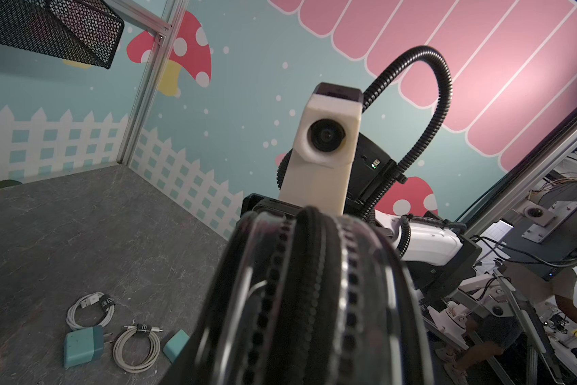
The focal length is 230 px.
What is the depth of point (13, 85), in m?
0.453
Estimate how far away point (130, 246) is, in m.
0.556
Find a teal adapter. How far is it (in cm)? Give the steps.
Position in the image: (85, 341)
Edges: (79, 330), (87, 361)
Size in the image = √((87 − 79)² + (361 − 330)²) = 32 px
Physical size ≈ 4.6 cm
Depth = focal length × physical size / size in the image = 230 × 4.6 / 32 = 33.1 cm
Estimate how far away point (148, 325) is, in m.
0.436
